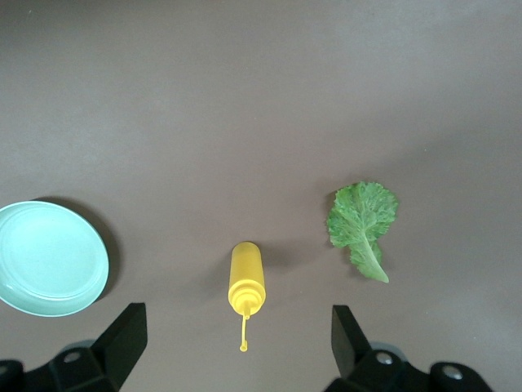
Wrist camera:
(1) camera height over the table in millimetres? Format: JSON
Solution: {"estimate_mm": 494}
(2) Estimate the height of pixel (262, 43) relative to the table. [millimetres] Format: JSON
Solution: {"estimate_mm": 0}
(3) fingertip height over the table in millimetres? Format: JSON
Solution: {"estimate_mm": 349}
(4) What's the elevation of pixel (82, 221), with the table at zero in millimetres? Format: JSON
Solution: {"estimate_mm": 19}
